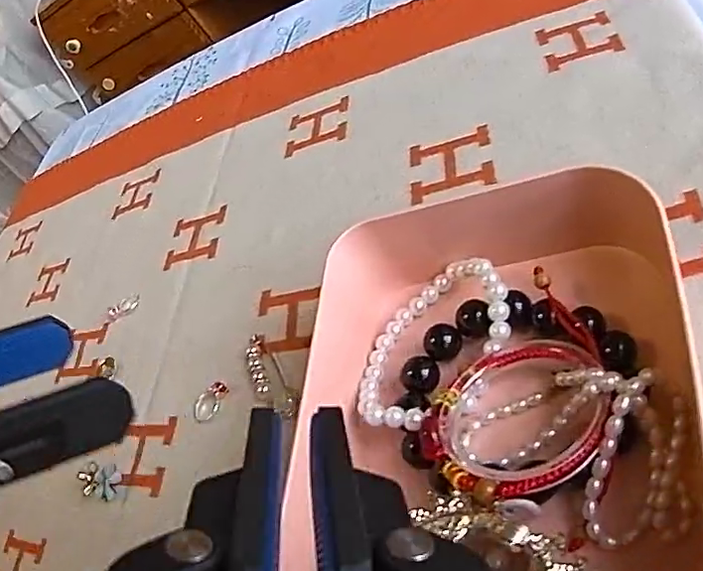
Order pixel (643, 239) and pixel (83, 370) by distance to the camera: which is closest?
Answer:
pixel (643, 239)
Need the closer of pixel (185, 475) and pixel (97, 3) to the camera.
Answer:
pixel (185, 475)
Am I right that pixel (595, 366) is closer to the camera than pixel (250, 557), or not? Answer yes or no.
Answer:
no
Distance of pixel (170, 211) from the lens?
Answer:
0.421m
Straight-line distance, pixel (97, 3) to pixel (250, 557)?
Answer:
1.273m
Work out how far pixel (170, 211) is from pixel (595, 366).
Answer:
0.326m
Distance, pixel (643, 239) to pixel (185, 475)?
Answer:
0.225m
